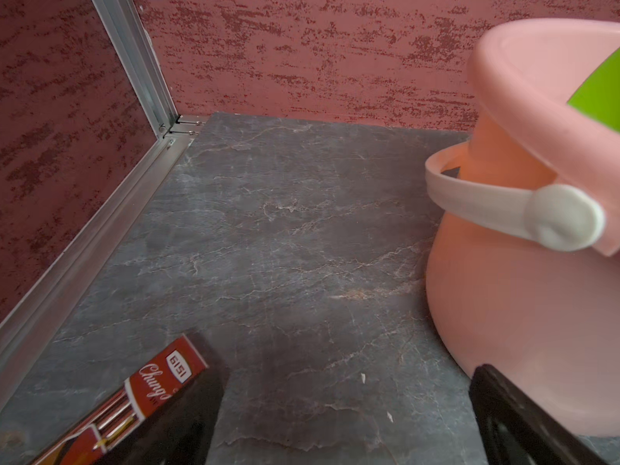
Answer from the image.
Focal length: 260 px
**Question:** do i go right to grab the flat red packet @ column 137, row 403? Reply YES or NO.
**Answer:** NO

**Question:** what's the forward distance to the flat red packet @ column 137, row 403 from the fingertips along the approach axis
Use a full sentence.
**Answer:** Looking down the gripper's axis, the fingertips are behind the flat red packet @ column 137, row 403 by 3.7 cm.

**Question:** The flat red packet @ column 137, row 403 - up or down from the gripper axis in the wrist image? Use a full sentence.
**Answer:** Seen from the hand camera, aiming at the flat red packet @ column 137, row 403 calls for a shift down.

